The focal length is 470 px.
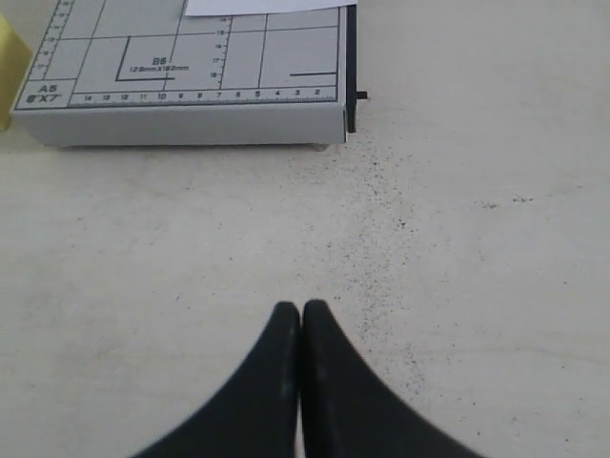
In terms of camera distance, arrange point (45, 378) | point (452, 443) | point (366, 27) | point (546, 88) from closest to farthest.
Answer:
point (452, 443) < point (45, 378) < point (546, 88) < point (366, 27)

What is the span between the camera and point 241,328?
22.2 cm

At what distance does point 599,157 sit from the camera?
240 millimetres

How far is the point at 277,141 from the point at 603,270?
169 mm

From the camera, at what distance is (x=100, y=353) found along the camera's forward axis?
22.5cm

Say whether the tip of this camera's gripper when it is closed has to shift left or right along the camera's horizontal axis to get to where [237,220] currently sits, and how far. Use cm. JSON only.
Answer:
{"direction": "left", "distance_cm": 3.4}

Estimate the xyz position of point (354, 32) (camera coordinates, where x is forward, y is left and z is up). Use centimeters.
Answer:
(25.3, -2.7, 9.5)

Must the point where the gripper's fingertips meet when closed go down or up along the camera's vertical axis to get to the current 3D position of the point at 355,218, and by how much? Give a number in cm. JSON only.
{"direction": "up", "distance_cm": 2.8}

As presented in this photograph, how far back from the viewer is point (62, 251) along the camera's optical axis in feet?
0.830

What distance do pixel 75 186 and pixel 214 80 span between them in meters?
0.104

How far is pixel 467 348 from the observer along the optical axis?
205mm

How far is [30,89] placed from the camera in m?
0.257

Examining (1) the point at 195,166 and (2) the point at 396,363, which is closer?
(2) the point at 396,363

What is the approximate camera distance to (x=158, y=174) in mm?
269

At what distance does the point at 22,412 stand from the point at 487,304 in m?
0.217

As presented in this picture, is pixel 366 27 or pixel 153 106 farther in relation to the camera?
pixel 366 27

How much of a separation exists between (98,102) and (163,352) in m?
0.132

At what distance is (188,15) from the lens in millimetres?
270

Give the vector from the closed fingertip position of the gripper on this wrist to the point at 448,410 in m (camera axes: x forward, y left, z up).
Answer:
(0.075, -0.060, -0.051)

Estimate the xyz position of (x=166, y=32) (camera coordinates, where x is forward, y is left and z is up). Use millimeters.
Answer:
(266, 77, 99)

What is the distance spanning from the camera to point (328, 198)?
24.9 centimetres

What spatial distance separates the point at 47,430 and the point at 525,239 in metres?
0.236

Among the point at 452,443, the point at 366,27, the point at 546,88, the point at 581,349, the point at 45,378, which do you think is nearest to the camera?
the point at 452,443

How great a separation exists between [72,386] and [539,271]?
221 mm

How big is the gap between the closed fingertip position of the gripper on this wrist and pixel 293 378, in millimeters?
37

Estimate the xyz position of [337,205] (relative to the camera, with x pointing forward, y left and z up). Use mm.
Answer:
(246, -18, 2)

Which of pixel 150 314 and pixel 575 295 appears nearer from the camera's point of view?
pixel 575 295
